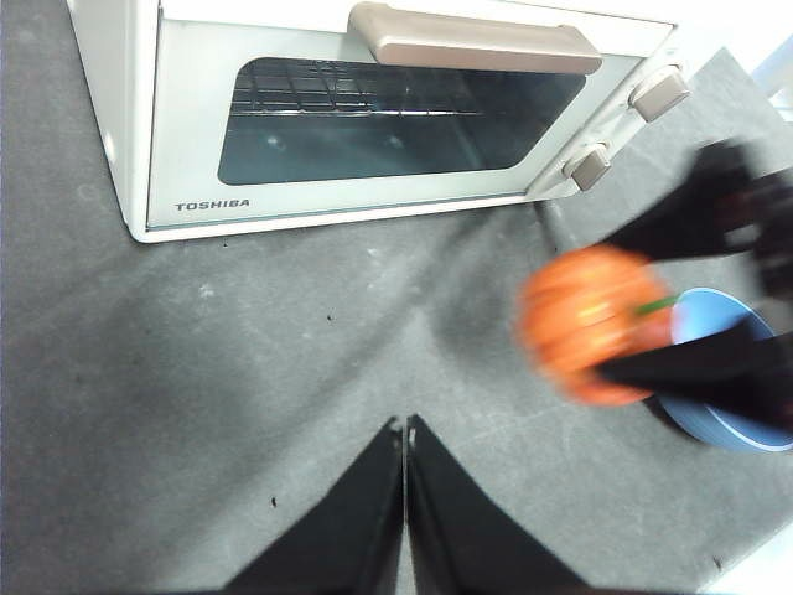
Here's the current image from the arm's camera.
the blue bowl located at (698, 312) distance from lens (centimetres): 49.0
